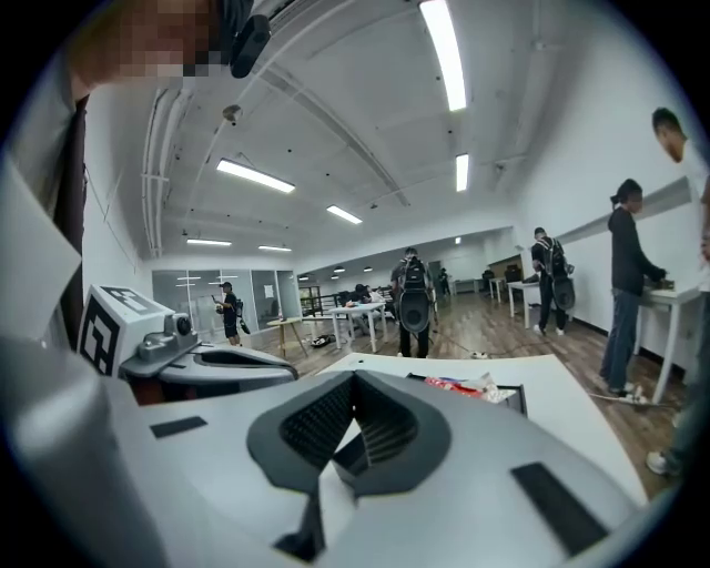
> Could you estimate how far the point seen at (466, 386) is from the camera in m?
0.25 meters
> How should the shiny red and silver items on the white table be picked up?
Grip them gently from above and lift slowly, since their wrapping looks thin and crinkly.
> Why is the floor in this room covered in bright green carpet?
It isn't green carpet; the floor has a brown wood-plank look.
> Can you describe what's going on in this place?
This is a large white room with long ceiling lights, where several people stand near white tables, some of them wearing dark backpacks. In the foreground, a grey device with black jaws is held over a white table, and a similar device with a black-and-white patterned marker sits to the left.
